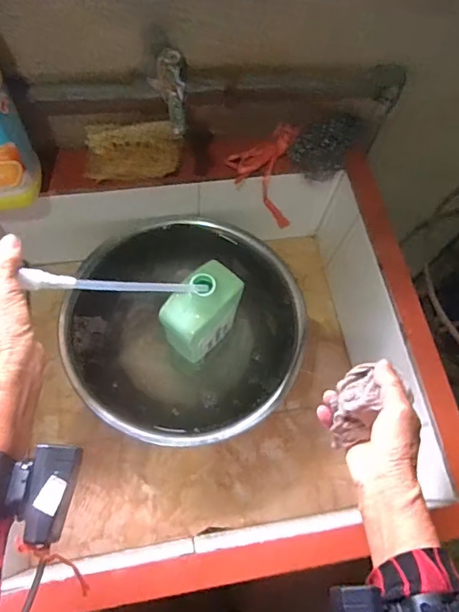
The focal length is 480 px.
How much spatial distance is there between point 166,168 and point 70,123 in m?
0.137

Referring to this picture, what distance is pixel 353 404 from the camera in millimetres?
452

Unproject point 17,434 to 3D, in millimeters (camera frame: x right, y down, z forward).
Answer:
(-165, 100, 374)

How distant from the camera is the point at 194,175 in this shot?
0.714 meters

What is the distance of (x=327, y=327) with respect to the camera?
800 mm

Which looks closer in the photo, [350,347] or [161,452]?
[161,452]

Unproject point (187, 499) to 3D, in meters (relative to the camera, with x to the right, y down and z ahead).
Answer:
(-0.059, 0.272, 0.678)

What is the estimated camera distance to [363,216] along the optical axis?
0.693 metres

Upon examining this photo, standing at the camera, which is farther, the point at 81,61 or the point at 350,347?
the point at 350,347

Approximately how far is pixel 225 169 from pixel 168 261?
242 millimetres

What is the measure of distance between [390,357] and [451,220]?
0.687 meters

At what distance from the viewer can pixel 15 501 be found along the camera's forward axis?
35.2 centimetres

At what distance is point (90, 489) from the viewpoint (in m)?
0.678

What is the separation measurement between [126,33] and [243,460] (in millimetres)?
583

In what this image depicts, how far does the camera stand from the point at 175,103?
497mm

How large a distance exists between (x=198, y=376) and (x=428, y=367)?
1.006 ft

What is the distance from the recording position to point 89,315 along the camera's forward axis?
0.704 m

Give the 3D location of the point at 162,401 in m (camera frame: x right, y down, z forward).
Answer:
(-0.092, 0.130, 0.656)

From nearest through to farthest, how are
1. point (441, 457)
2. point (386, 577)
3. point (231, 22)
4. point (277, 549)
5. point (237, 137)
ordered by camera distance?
point (386, 577) < point (277, 549) < point (441, 457) < point (231, 22) < point (237, 137)

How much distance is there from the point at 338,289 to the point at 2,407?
1.876 ft

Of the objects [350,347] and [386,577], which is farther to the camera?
[350,347]

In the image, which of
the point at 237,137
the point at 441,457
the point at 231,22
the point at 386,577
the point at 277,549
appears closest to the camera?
the point at 386,577

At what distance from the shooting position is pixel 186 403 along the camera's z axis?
25.86 inches
